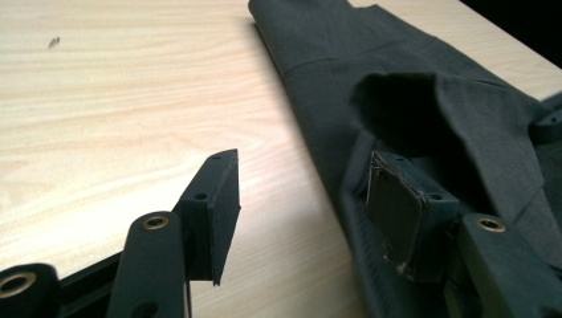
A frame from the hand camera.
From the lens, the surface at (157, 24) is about 11.6 inches away.
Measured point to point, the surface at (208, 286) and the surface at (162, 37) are 9.5 inches apart.
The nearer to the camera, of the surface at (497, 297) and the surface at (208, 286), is the surface at (497, 297).
